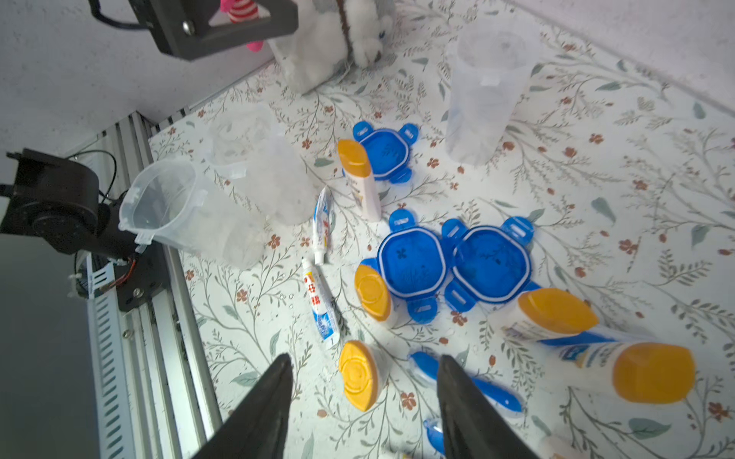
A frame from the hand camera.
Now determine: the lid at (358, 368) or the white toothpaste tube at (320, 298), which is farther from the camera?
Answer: The white toothpaste tube lies farther out.
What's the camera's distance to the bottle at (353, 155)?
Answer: Around 9.9 inches.
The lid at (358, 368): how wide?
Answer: Looks like 1.0 inches.
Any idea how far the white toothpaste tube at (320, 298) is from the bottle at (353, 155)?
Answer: 6.4 inches or so.
